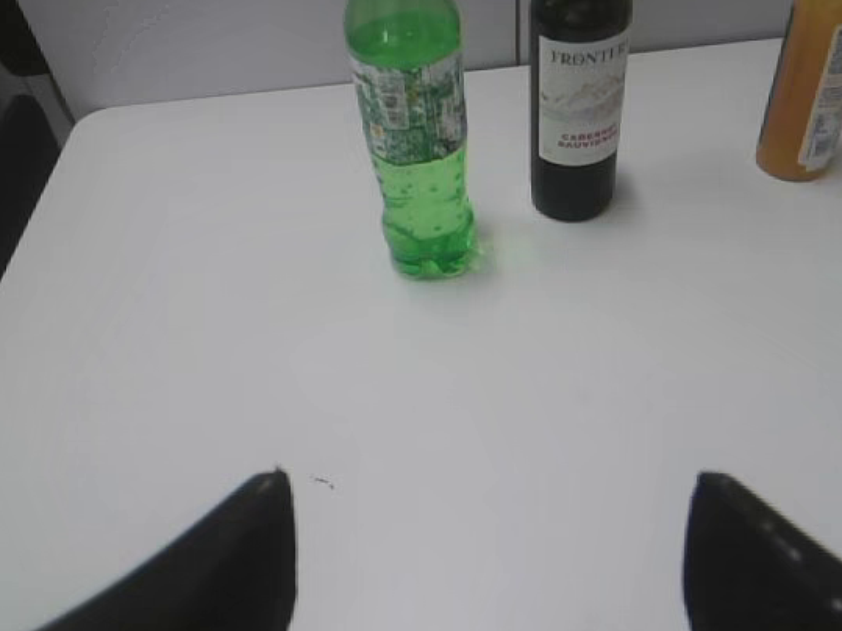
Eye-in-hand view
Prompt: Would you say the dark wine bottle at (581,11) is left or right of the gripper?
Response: right

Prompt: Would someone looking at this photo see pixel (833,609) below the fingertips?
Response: yes

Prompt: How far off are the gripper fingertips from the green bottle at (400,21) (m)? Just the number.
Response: 0.324

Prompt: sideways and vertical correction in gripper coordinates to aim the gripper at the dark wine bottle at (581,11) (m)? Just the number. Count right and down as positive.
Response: (0.055, -0.086)

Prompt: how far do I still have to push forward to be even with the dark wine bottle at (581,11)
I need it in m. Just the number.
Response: 0.357

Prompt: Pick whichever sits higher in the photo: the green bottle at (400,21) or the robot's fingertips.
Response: the green bottle at (400,21)

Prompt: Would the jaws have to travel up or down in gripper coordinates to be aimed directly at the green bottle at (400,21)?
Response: up

